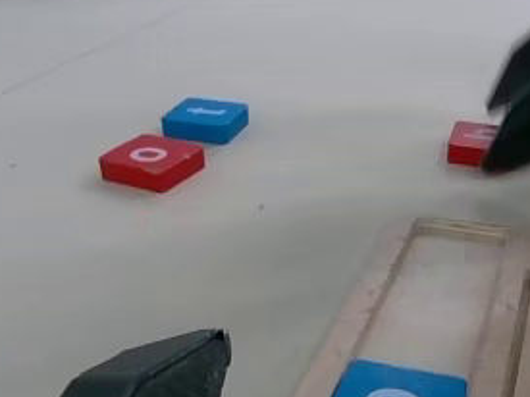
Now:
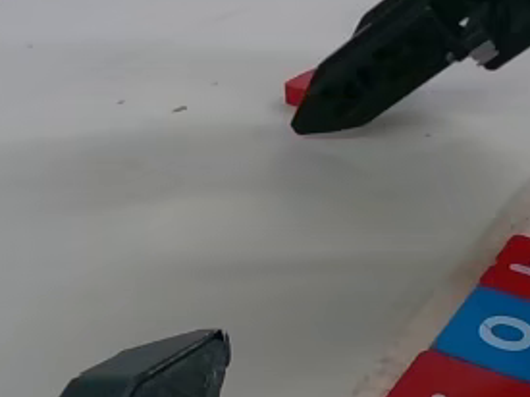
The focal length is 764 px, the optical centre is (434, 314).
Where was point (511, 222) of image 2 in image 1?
[369, 288]
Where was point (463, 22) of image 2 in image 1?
moved
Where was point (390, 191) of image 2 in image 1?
[234, 268]
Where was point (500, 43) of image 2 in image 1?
moved
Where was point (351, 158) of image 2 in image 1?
[186, 235]
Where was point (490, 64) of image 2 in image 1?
moved
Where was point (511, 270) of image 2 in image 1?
moved
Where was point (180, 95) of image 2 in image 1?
out of view
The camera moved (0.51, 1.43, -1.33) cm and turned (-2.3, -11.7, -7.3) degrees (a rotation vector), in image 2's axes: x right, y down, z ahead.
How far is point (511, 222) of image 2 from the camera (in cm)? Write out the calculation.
Same point in image 1: (369, 288)
Lens distortion: small
With the camera's turn undone = (369, 288) rotated by (2.3, 11.7, 7.3) degrees = (531, 259)
Disparity in y = 259 - 222 = 37 px
Pixels from centre = 259 - 314 = -55 px
Depth = (focal length · move down - pixels from centre · move ahead) / disparity = (764 · 1.43 - (-55) · (-1.33)) / 37 = (1092.52 - 73.15) / 37 = 1019.37 / 37 = 27.6 cm
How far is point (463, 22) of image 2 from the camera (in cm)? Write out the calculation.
Same point in image 1: it moved, so can't triangulate
Depth ≈ 28.8 cm
